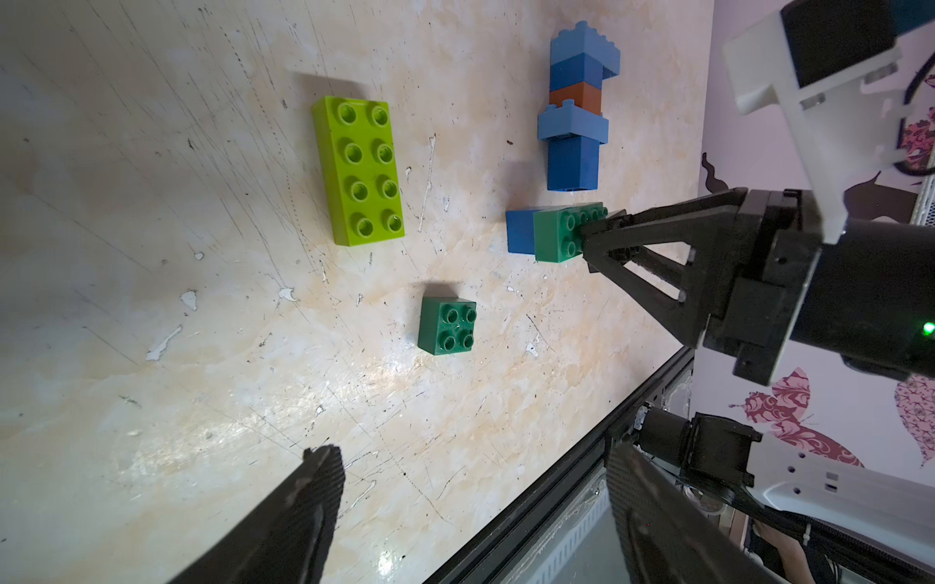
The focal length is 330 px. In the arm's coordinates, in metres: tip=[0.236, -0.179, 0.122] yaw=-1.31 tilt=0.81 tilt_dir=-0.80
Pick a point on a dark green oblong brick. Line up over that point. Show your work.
Dark green oblong brick: at (562, 232)
Going straight down, the gripper lands at: (332, 363)
Gap right in the picture ≈ 0.127 m
Gap up in the picture ≈ 0.066 m
Picture right, in the arm's axes = (cos(yaw), sin(yaw)) = (cos(-1.31), sin(-1.31)) = (0.258, -0.966)
Picture up, in the arm's axes = (-sin(yaw), cos(yaw)) = (0.966, 0.258)
Move = gap right × picture right + gap up × picture up = 0.127 × (0.258, -0.966) + 0.066 × (0.966, 0.258) = (0.097, -0.106) m
Target = tip + move = (0.236, -0.179) + (0.097, -0.106) = (0.333, -0.285) m
Distance to move = √(0.097² + (-0.106)²) = 0.144 m
Already lined up (within 0.02 m)? 0.144 ≥ 0.02, so no
